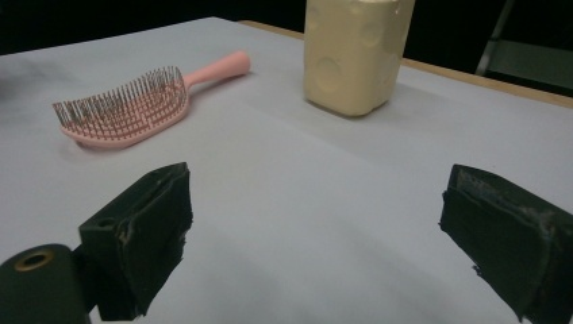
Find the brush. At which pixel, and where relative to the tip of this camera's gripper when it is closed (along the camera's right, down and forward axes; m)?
[147,114], offset (-0.142, -0.053, 0.171)

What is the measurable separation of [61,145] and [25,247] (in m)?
0.118

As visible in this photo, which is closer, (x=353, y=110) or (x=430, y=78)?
(x=353, y=110)

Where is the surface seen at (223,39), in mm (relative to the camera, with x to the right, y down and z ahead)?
(-111, -217, 520)

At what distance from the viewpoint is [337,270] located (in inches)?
6.54

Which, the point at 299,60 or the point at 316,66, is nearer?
the point at 316,66

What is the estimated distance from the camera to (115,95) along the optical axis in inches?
11.90

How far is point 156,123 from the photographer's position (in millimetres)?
281

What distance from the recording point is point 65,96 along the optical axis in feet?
1.111

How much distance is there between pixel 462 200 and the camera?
0.259 ft

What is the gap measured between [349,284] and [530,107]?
1.055 ft

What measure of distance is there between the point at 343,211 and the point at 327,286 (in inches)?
2.27

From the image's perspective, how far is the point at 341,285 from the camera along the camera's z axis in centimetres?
15.9

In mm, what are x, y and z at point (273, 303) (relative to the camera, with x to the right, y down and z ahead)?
(-6, 73, 151)

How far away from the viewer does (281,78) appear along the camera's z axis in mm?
385

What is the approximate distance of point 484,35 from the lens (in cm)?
142.2

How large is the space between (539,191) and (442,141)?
0.081 metres

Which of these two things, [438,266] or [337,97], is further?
[337,97]
